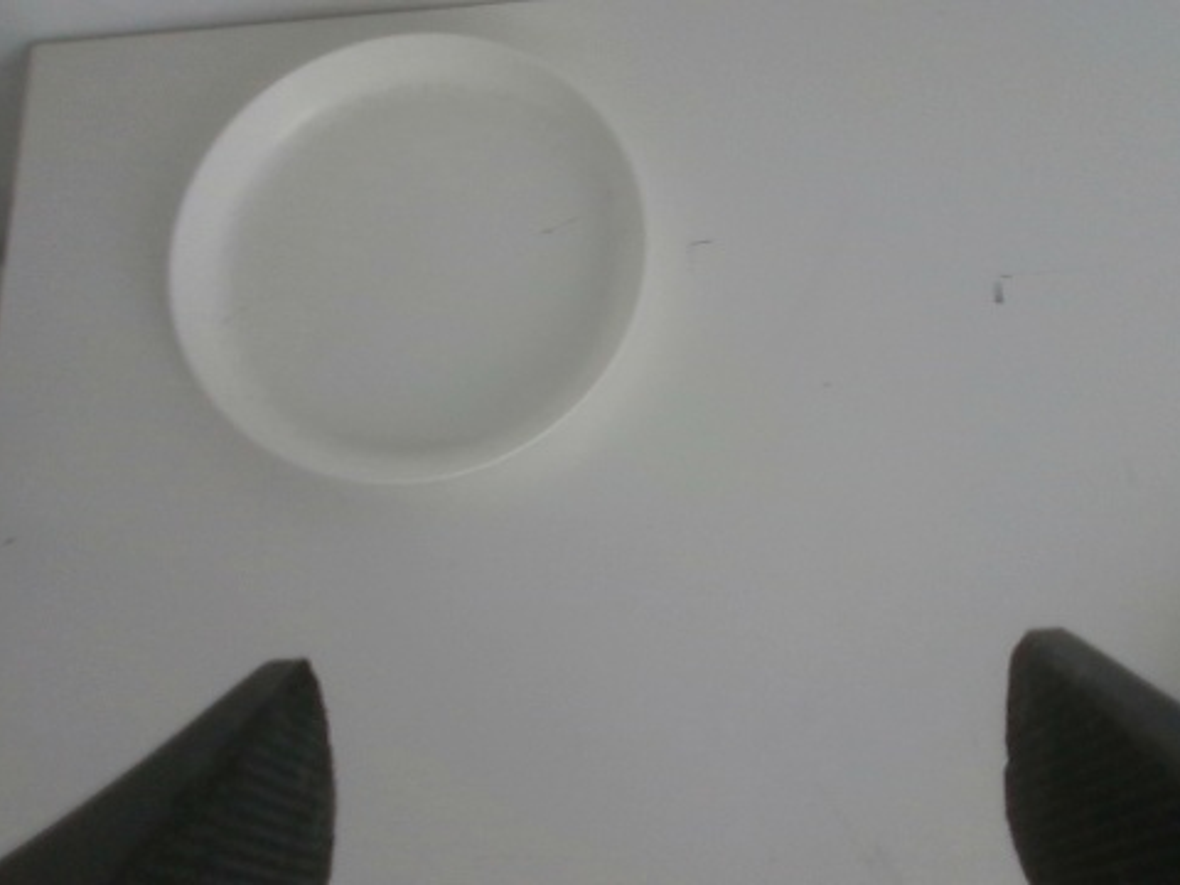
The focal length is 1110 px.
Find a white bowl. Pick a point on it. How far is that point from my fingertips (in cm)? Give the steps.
Where the fingertips would meet: at (682, 733), depth ≈ 11.9 cm
White bowl: at (406, 247), depth ≈ 44.5 cm
Forward = object depth - fingertip depth = 44.5 - 11.9 = 32.6 cm
Right of the fingertips ≈ -9.9 cm
Down from the fingertips ≈ -10.9 cm
Straight-line distance = sqrt(forward^2 + right^2 + down^2) = sqrt(32.6^2 + (-9.9)^2 + (-10.9)^2) = 35.8 cm
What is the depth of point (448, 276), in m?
0.44
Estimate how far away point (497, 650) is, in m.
0.40
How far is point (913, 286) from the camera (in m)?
0.42
